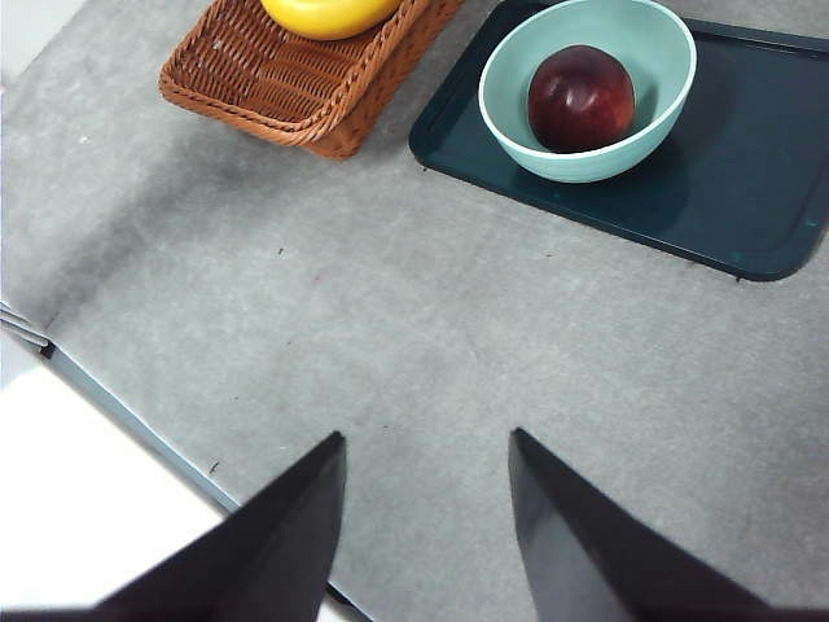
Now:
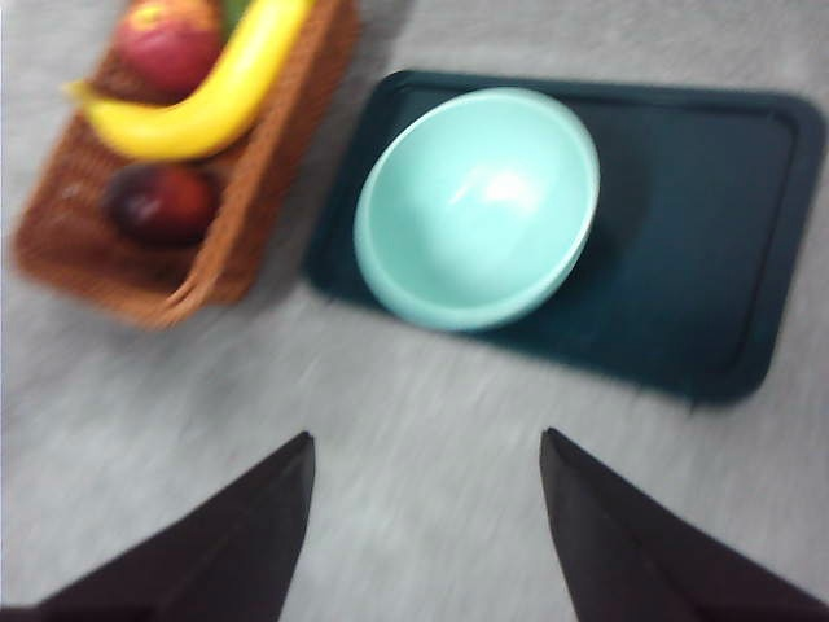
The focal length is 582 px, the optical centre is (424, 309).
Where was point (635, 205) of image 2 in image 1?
[718, 116]
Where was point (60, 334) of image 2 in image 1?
[177, 169]
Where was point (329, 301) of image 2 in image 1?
[426, 167]
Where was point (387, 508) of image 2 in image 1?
[450, 329]
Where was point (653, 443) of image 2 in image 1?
[698, 300]
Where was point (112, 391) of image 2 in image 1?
[217, 218]
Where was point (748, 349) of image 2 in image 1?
[797, 232]
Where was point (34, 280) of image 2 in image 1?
[178, 103]
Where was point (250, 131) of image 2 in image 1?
[384, 24]
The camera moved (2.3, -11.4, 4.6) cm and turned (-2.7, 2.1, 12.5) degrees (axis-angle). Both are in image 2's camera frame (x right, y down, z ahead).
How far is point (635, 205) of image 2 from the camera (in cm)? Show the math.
Same point in image 1: (718, 116)
Lens distortion: small
Corrected for the turn = (718, 116) rotated by (2.7, -2.1, -12.5) degrees = (646, 31)
Disparity in y = 31 − 205 = -174 px
Pixels from centre = 31 − 309 = -278 px
Depth = (focal length × move down − pixels from centre × move ahead) ÷ disparity = (582 × (-11.4) − (-278) × 4.6) ÷ (-174) = (-6634.8 − (-1278.8)) ÷ (-174) = -5356 ÷ (-174) = 30.8 cm
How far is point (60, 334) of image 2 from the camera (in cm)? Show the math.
Same point in image 1: (177, 169)
Lens distortion: small
Corrected for the turn = (177, 169) rotated by (2.7, -2.1, -12.5) degrees = (120, 198)
Disparity in y = 198 − 334 = -136 px
Pixels from centre = 198 − 309 = -111 px
Depth = (focal length × move down − pixels from centre × move ahead) ÷ disparity = (582 × (-11.4) − (-111) × 4.6) ÷ (-136) = (-6634.8 − (-510.6)) ÷ (-136) = -6124.2 ÷ (-136) = 45.0 cm
